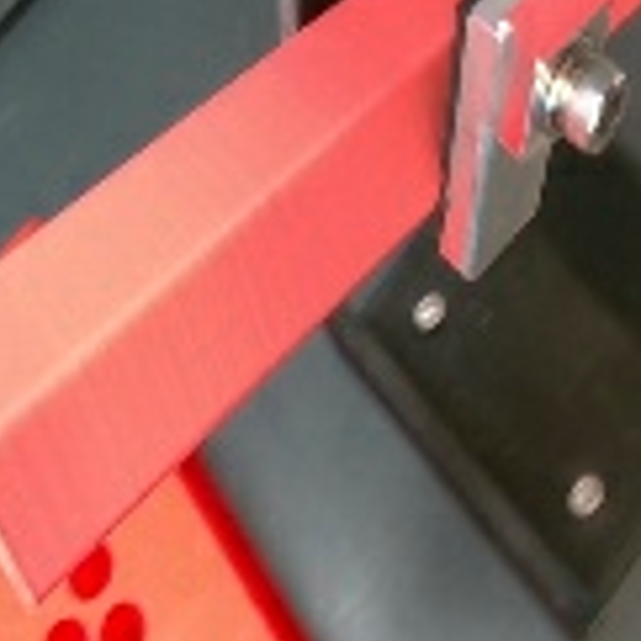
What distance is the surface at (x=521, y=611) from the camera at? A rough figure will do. roughly 29 centimetres
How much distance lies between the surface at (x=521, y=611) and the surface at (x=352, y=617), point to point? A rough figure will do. roughly 6 centimetres
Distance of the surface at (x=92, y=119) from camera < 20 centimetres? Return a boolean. false
